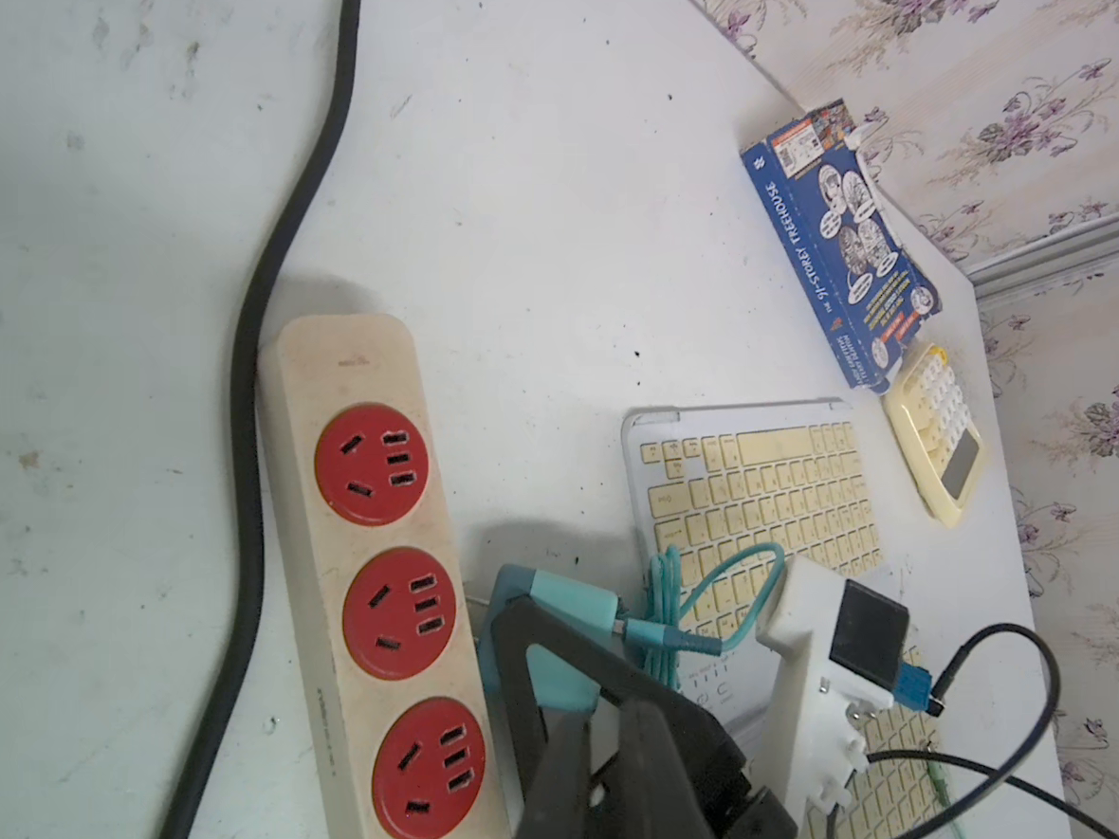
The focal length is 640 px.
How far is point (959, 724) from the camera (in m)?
0.491
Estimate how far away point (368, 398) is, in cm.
21.4
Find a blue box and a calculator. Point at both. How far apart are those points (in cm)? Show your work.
Blue box: pixel (868, 291), depth ≈ 51.4 cm
Calculator: pixel (925, 402), depth ≈ 54.7 cm
Gap in the image plane ≈ 10.5 cm
Depth gap = 54.7 − 51.4 = 3.3 cm
Total distance = √(gap in the image plane² + depth gap²) = √(10.5² + 3.3²) = 11.0 cm
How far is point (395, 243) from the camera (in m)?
0.266
